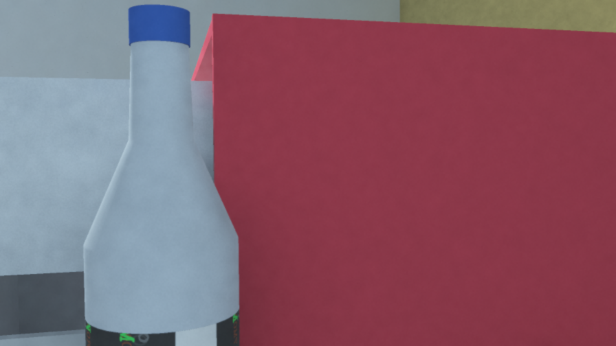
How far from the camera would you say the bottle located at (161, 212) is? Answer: 26.4 cm.
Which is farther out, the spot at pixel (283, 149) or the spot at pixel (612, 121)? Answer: The spot at pixel (612, 121).
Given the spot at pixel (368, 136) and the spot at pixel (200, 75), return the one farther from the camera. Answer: The spot at pixel (200, 75).
